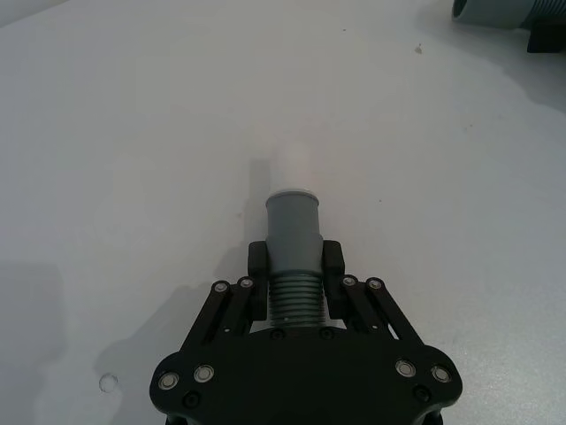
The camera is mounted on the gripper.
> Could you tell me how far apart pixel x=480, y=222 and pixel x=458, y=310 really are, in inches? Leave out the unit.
2.2
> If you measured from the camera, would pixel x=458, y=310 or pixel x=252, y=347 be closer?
pixel x=252, y=347
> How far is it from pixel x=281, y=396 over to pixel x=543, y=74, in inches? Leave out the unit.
11.8
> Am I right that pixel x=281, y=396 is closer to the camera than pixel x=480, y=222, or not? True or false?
True
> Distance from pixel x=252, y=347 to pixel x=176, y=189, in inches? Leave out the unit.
4.0
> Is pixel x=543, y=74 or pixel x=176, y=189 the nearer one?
pixel x=176, y=189
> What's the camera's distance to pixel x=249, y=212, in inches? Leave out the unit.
7.1
